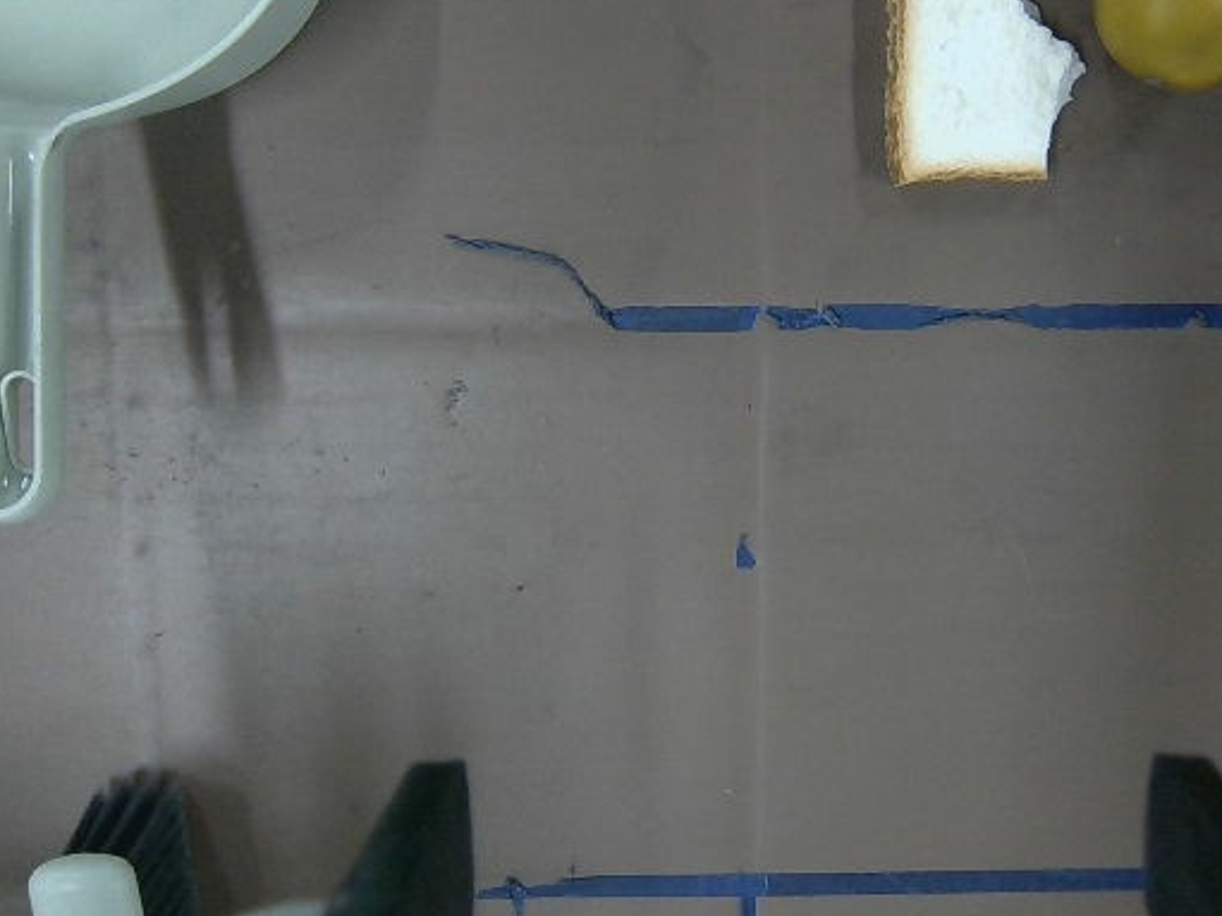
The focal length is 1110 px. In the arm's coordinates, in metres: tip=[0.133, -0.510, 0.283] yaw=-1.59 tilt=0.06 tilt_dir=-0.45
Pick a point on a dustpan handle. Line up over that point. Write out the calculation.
Dustpan handle: at (8, 338)
Where the gripper would land: (737, 488)
Offset right in the image: about -0.237 m
Offset up in the image: about 0.065 m
Image right, in the arm's axes = (cos(yaw), sin(yaw)) = (cos(-1.59), sin(-1.59)) = (-0.019, -1.000)
Image up, in the arm's axes = (-sin(yaw), cos(yaw)) = (1.000, -0.019)
Move = offset right * image right + offset up * image up = -0.237 * (-0.019, -1.000) + 0.065 * (1.000, -0.019) = (0.070, 0.236) m
Goal = tip + move = (0.133, -0.510) + (0.070, 0.236) = (0.203, -0.274) m
Length of the move = sqrt(0.070^2 + 0.236^2) = 0.246 m
Already lined up (within 0.02 m)? 0.246 >= 0.02, so no
